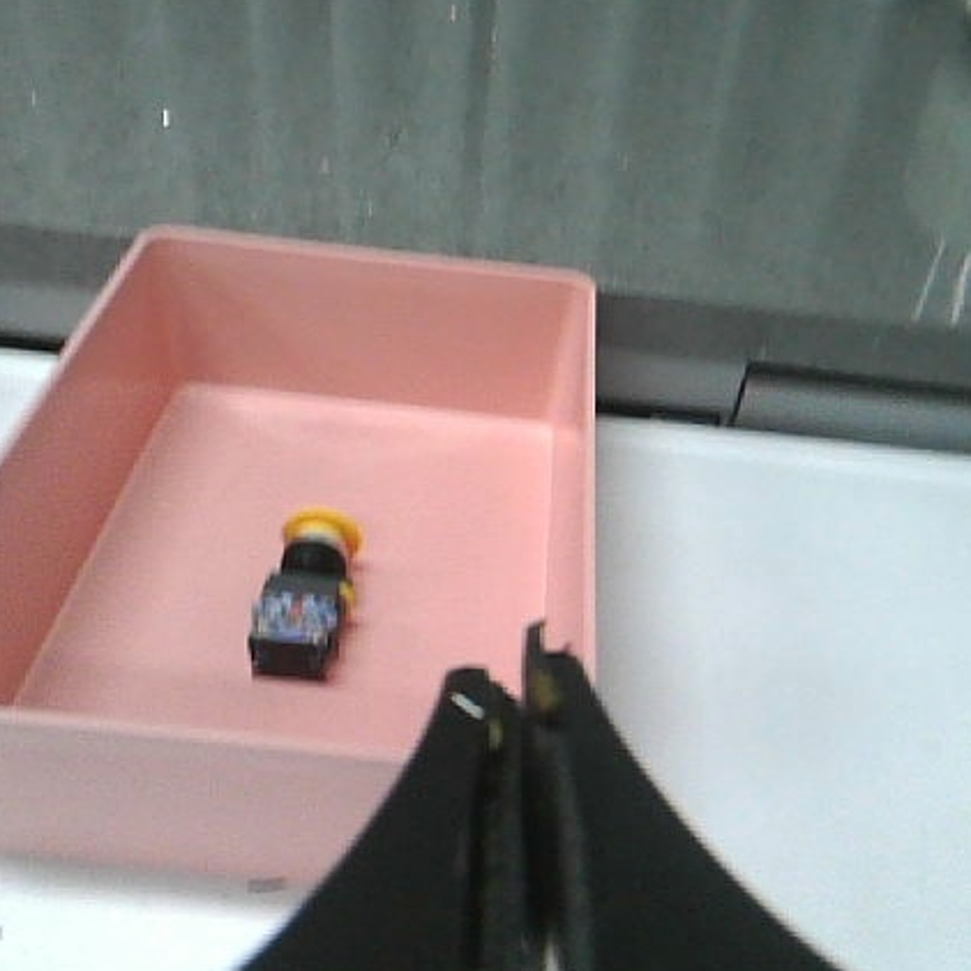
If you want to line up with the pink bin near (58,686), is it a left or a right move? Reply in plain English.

Pretty sure it's left.

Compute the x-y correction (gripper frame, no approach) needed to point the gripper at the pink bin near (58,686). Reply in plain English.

The gripper should go 192 mm to the left and 199 mm down.

